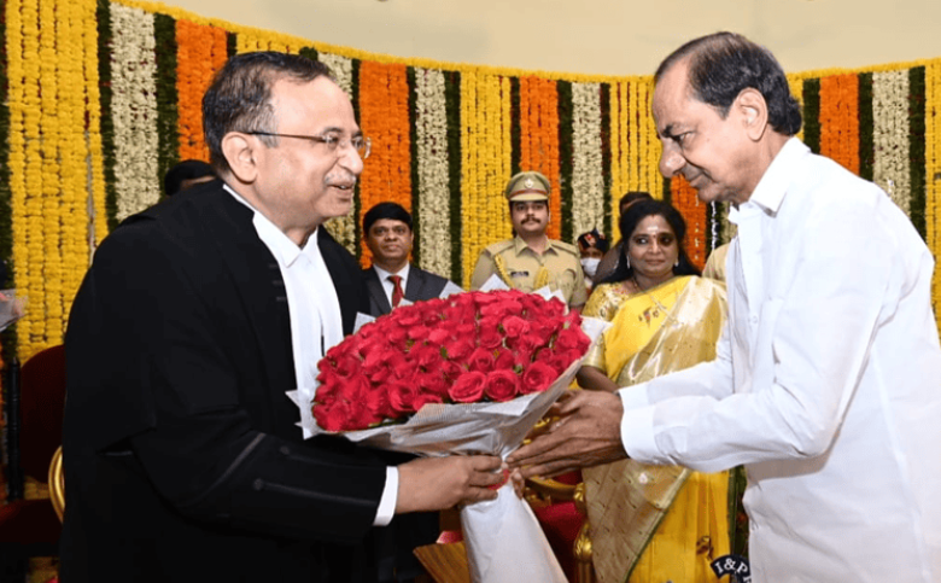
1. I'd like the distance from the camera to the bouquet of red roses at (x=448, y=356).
The depth is 126.4 centimetres.
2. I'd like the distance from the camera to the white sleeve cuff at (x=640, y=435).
The depth is 141.4 centimetres.
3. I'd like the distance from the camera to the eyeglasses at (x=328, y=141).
The depth is 138.1 centimetres.
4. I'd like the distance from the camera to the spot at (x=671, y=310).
The depth is 208.4 centimetres.
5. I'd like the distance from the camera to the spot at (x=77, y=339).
The depth is 130.2 centimetres.
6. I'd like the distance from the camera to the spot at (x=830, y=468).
The depth is 133.5 centimetres.
